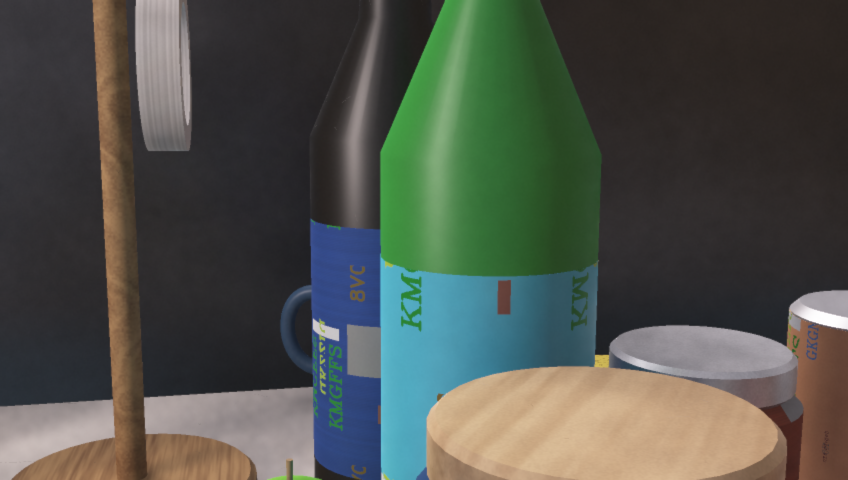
Which is the closer of the two, the surface at (658, 172) or the surface at (629, 356)?
the surface at (629, 356)
which is deeper the surface at (266, 354) or the surface at (197, 463)
the surface at (266, 354)
Can you tell how far the surface at (634, 315) is from the camera?
85.2 centimeters
what is distance of the surface at (480, 329) to the camera
30.3 centimeters
What's the z-distance of the surface at (399, 222) from the camera?
31.3 centimeters
